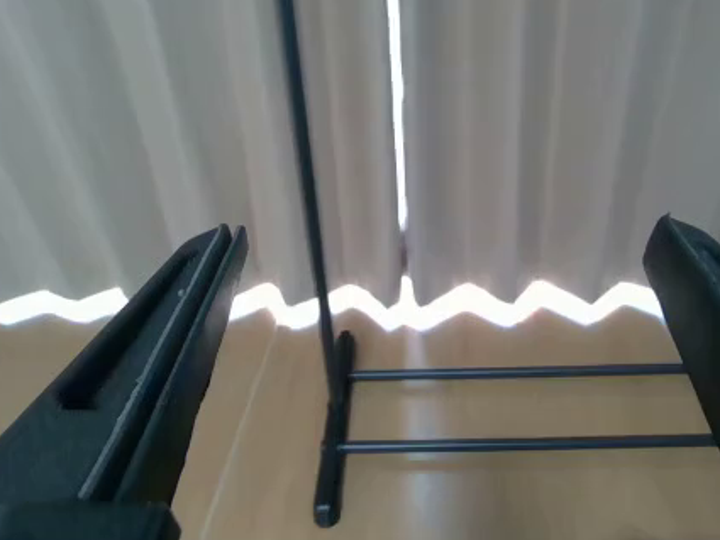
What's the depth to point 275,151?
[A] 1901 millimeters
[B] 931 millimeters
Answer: [B] 931 millimeters
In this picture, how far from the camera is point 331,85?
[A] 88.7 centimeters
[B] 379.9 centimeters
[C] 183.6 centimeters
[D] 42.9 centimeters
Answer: [A] 88.7 centimeters
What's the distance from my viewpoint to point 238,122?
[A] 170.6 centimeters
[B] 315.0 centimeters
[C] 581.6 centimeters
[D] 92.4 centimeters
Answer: [D] 92.4 centimeters
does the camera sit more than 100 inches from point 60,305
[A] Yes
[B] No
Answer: [B] No
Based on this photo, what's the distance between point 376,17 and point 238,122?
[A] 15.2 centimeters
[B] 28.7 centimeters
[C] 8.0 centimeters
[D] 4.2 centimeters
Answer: [B] 28.7 centimeters
